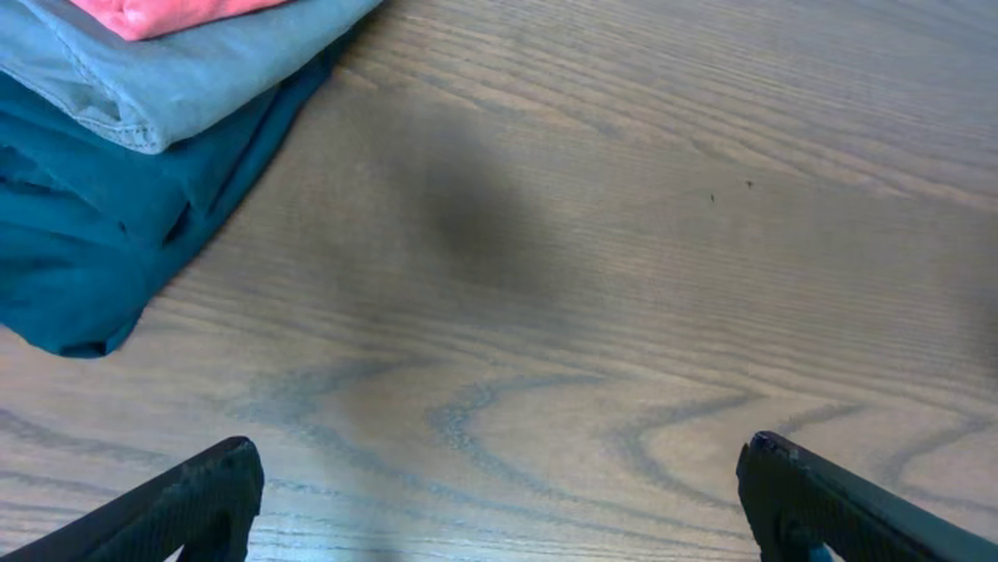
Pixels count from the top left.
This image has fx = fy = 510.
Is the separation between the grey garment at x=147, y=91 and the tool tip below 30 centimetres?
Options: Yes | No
Yes

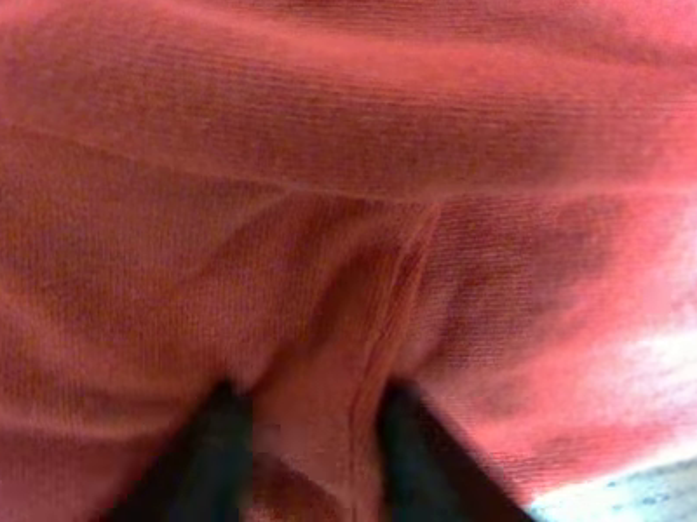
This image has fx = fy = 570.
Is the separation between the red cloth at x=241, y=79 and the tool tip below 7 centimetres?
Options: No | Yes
Yes

